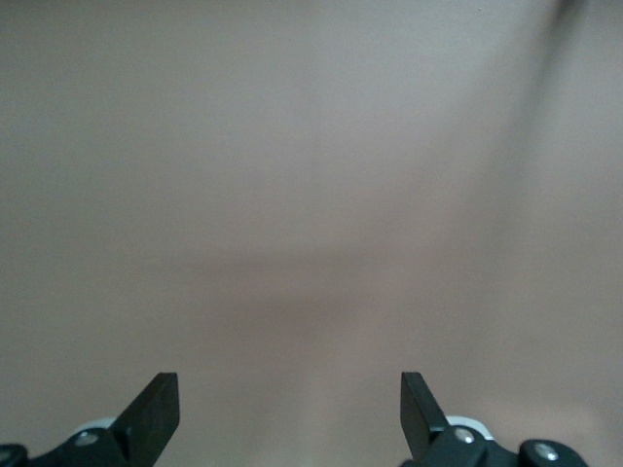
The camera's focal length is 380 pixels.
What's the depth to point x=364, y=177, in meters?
Depth: 0.617 meters.
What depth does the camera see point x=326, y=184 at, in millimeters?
Looks like 617 millimeters.
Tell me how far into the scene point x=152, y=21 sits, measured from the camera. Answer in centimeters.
56.2 centimeters.
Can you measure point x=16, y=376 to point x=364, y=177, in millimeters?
approx 696 millimeters
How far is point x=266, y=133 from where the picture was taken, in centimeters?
Approximately 59.9 centimeters.
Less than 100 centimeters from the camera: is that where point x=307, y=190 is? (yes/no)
yes
